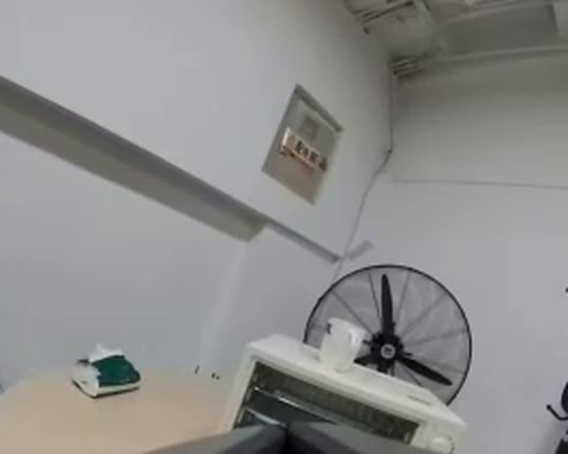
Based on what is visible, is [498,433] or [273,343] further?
[498,433]

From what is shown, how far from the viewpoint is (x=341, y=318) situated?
1.420m

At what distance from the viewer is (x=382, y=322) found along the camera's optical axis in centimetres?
138.0

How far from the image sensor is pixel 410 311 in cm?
136.3

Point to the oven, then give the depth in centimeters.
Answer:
(346, 384), 50.5 centimeters

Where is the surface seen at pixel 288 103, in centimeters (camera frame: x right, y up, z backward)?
(2.4, 65.9, -169.9)

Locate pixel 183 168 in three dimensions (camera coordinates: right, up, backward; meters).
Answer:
(-0.425, 0.257, -1.345)

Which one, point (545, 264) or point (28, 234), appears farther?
point (545, 264)

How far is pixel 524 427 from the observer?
1.106 meters

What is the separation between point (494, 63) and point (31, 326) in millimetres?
3029

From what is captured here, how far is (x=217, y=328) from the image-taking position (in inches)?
65.04

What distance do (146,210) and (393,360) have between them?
4.240 feet

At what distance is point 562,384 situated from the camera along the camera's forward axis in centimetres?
107.9

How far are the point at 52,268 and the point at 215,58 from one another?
3.752 ft

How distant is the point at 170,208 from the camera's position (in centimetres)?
146.4

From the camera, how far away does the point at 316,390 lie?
1.809 feet

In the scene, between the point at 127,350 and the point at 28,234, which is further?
the point at 127,350

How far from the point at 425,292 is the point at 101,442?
132.9 cm
